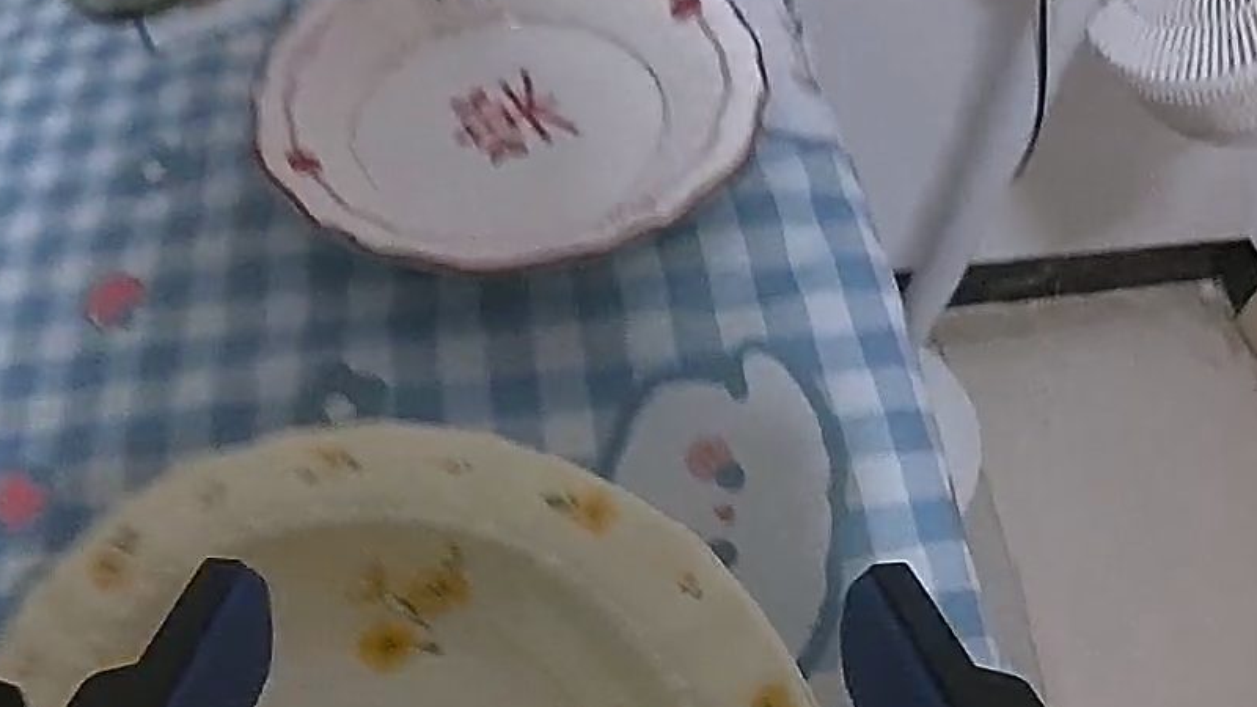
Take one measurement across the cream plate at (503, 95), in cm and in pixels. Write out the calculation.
Real size ≈ 17.4 cm
Edge pixels: (258, 100), (764, 100)
Size in pixels = 764 - 258 = 506 px
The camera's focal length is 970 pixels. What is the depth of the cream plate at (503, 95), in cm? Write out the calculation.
Depth = focal length × real size / size in pixels = 970 × 17.4 / 506 = 33.4 cm
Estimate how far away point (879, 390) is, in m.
0.282
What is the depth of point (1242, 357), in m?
1.086
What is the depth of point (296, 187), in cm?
29.7
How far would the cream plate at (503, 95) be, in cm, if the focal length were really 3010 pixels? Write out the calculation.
Depth = focal length × real size / size in pixels = 3010 × 17.4 / 506 = 103.5 cm
